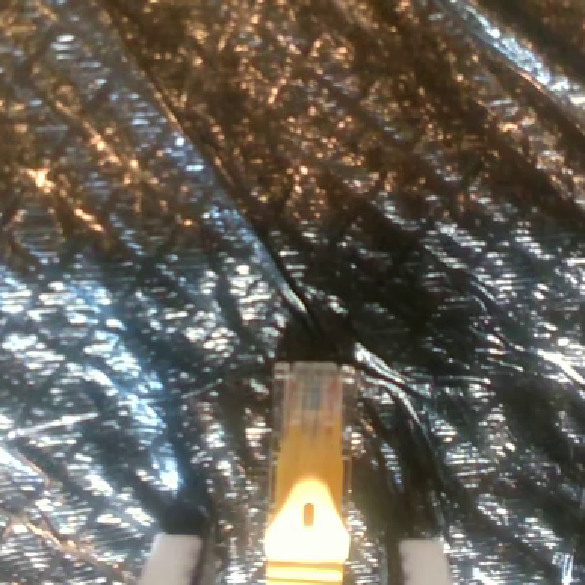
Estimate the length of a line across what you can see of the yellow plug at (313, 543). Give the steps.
Actual span ≈ 1.2 cm
Endpoints: (265, 543), (348, 544)
Apparent span = √((348 − 265)² + (544 − 543)²) = 83 px
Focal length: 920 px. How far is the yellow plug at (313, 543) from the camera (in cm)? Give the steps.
Depth = focal length × actual span ÷ apparent span = 920 × 1.2 ÷ 83 = 13.3 cm
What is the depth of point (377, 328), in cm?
13.2
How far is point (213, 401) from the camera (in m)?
0.133
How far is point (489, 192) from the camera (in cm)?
12.9
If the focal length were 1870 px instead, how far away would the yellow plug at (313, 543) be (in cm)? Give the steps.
Depth = focal length × actual span ÷ apparent span = 1870 × 1.2 ÷ 83 = 27.0 cm
